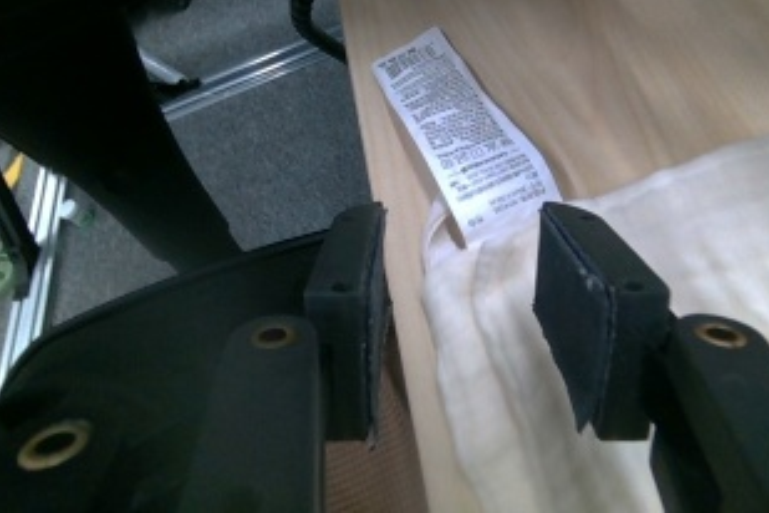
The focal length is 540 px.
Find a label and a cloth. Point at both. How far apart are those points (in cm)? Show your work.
Label: pixel (461, 133), depth: about 17.2 cm
Cloth: pixel (757, 240), depth: about 13.3 cm
Offset in the image plane: about 7.7 cm
Depth offset = 17.2 - 13.3 = 3.9 cm
Straight-line distance = sqrt(offset in the image plane^2 + depth offset^2) = sqrt(7.7^2 + 3.9^2) = 8.6 cm
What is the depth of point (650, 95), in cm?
16.4
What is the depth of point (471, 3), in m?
0.207
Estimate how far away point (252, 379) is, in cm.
6.1
